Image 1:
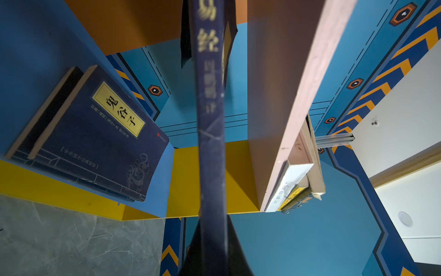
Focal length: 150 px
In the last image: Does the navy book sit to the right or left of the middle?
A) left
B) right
A) left
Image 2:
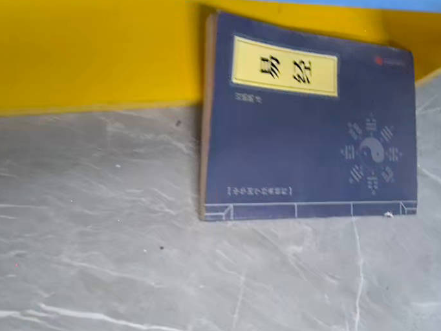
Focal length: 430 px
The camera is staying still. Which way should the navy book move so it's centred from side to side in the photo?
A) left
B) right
A) left
